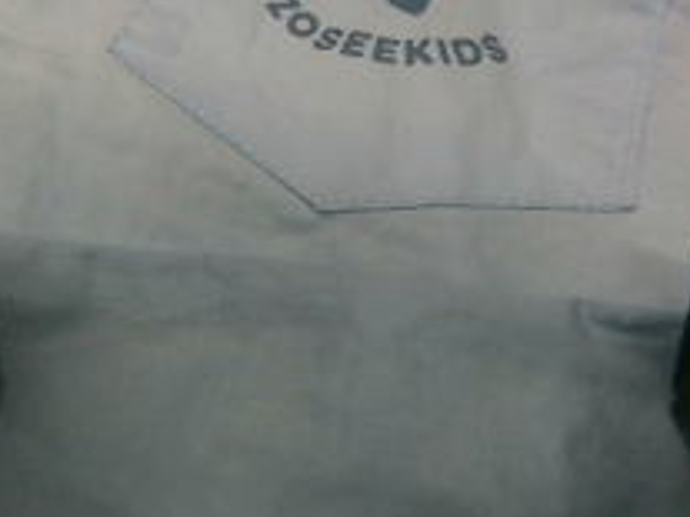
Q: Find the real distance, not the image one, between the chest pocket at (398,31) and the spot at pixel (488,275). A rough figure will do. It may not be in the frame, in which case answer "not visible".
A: 2 in
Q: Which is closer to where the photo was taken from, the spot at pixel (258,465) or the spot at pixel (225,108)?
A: the spot at pixel (258,465)
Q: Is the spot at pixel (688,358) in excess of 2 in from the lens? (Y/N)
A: Y
